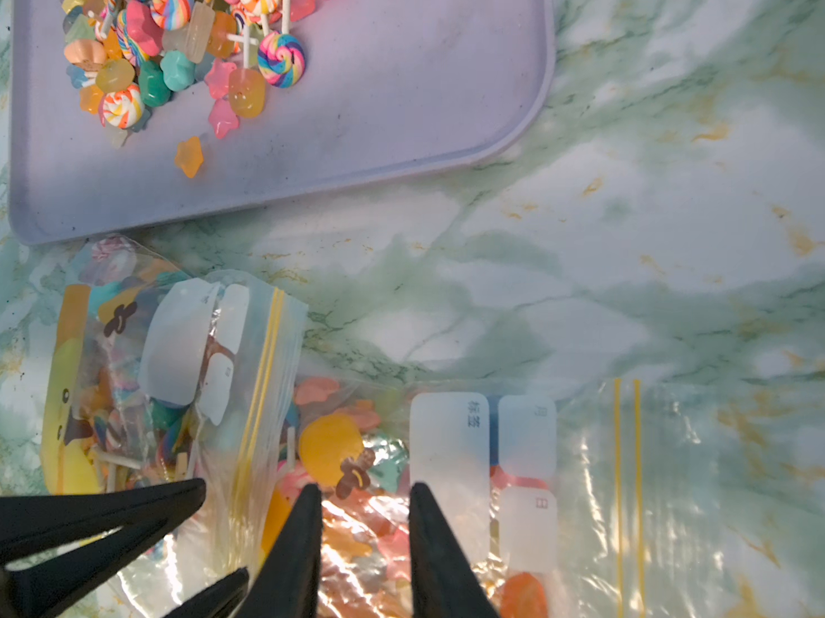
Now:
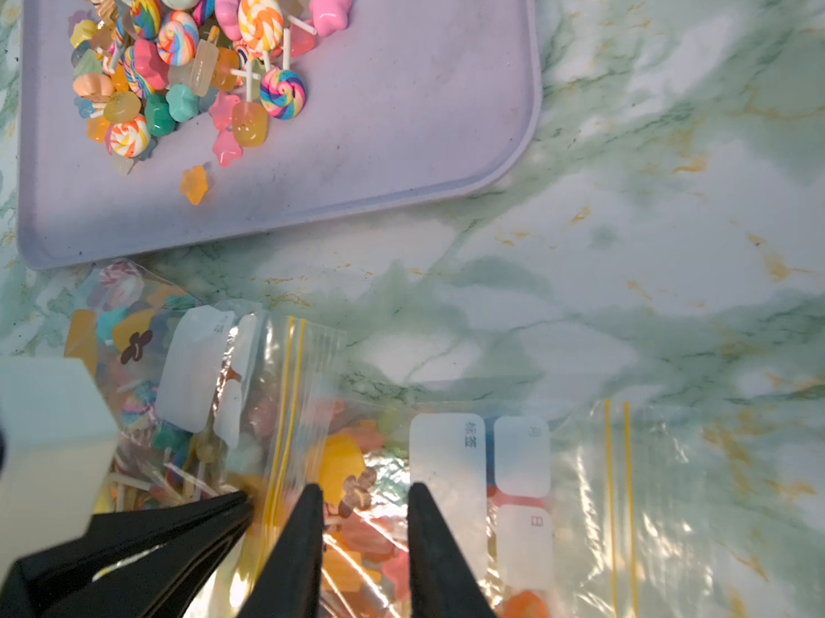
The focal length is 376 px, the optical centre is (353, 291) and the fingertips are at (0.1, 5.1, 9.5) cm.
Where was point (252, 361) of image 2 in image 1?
[243, 336]
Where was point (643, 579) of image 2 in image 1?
[650, 562]
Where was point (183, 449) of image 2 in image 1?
[175, 427]
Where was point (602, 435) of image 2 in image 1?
[610, 415]
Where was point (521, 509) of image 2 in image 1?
[525, 491]
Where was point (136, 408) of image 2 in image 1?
[128, 385]
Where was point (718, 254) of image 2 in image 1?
[738, 227]
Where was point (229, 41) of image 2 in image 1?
[226, 4]
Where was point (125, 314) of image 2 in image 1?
[117, 289]
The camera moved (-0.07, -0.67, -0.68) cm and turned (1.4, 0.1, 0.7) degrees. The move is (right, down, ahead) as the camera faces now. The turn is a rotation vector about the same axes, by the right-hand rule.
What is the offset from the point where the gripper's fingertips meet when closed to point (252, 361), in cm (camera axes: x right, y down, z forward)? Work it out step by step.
In image 1: (243, 336)
Lens distortion: small, but non-square pixels can throw off triangulation
Depth by eye ≈ 17.3 cm
Right of the camera ≈ -4.6 cm
Down from the camera ≈ 3.0 cm
Offset = (right, down, depth) − fingertips = (-4.6, 3.0, 17.3) − (0.1, 5.1, 9.5) = (-4.7, -2.1, 7.8) cm
If I closed now, would that point be between the fingertips? no
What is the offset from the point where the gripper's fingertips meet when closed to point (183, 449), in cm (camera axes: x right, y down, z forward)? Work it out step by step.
In image 1: (175, 427)
Lens distortion: small
Corrected for the turn = (175, 427) rotated by (-1.4, -0.1, -0.7) degrees = (174, 440)
Disparity in x = 174 − 183 = -9 px, too small to triangulate
Depth by eye ≈ 18.7 cm
Right of the camera ≈ -8.5 cm
Down from the camera ≈ 7.4 cm
Offset = (right, down, depth) − fingertips = (-8.5, 7.4, 18.7) − (0.1, 5.1, 9.5) = (-8.6, 2.3, 9.2) cm
If I closed now, would that point be between the fingertips? no
